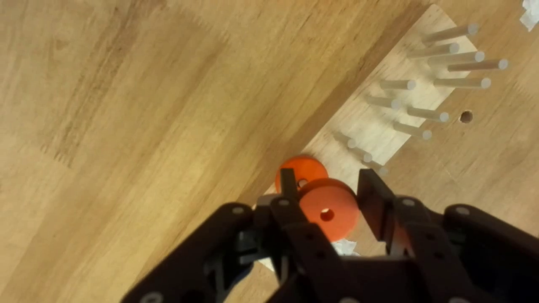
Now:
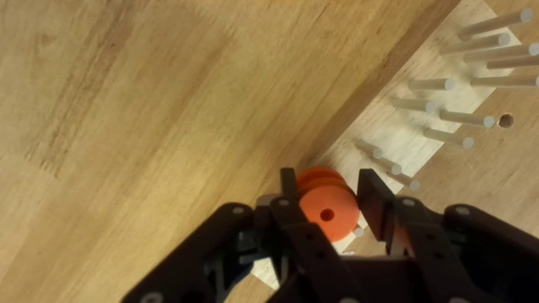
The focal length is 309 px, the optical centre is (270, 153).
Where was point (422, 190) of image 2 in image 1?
[393, 178]
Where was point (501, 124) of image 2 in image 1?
[462, 120]
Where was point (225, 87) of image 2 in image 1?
[220, 87]
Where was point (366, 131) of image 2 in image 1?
[343, 124]
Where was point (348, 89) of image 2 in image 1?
[329, 88]
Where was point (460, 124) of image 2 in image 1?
[424, 119]
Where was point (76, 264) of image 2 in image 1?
[86, 245]
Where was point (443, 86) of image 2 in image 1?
[406, 87]
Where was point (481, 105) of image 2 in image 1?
[443, 103]
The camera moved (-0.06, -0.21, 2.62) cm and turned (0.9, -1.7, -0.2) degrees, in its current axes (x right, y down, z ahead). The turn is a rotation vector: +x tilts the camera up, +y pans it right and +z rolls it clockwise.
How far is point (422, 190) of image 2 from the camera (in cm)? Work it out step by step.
Same point in image 1: (393, 178)
Lens distortion: small
With the camera's turn undone = (393, 178) rotated by (-0.9, 1.7, 0.2) degrees = (404, 184)
Disparity in x = 404 - 422 = -18 px
Pixels from centre = 404 - 270 = 134 px
Depth = (focal length * move right - pixels from centre * move ahead) / disparity = (309 * (-0.06) - 134 * 2.62) / (-18) = (-18.54 - 351.08) / (-18) = -369.62 / (-18) = 20.5 cm
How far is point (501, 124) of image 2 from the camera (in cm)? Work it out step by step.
Same point in image 1: (462, 120)
Lens distortion: small
With the camera's turn undone = (462, 120) rotated by (-0.9, 1.7, 0.2) degrees = (475, 125)
Disparity in x = 475 - 501 = -26 px
Pixels from centre = 475 - 270 = 205 px
Depth = (focal length * move right - pixels from centre * move ahead) / disparity = (309 * (-0.06) - 205 * 2.62) / (-26) = (-18.54 - 537.1) / (-26) = -555.64 / (-26) = 21.4 cm
